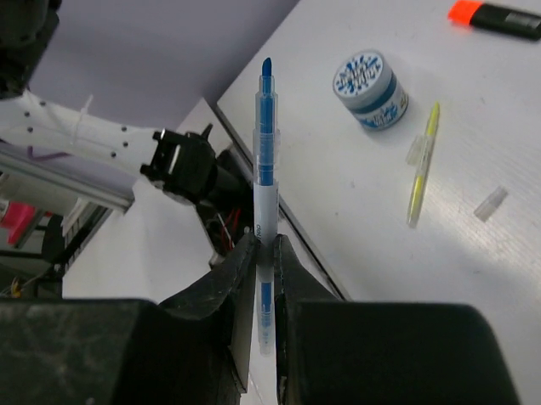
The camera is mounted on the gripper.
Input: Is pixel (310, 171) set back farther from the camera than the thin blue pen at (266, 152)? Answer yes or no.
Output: yes
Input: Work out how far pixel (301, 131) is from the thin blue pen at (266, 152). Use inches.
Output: Roughly 15.0 in.
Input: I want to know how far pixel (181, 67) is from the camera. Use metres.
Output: Depth: 0.659 m.
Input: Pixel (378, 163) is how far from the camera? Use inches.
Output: It's roughly 15.2 in from the lens.
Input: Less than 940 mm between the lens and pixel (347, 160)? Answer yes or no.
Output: yes
